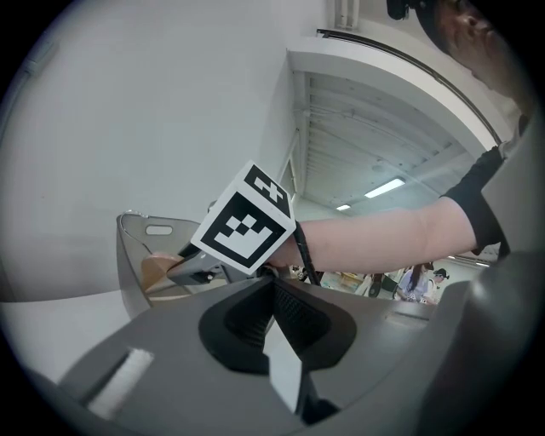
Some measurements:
sensor-to-point at (164,179) distance ... 0.40 m
direct distance the point at (367,151)–the point at (263,215) ... 2.50 m
z offset the point at (347,131) from the point at (263,215) ... 1.46 m
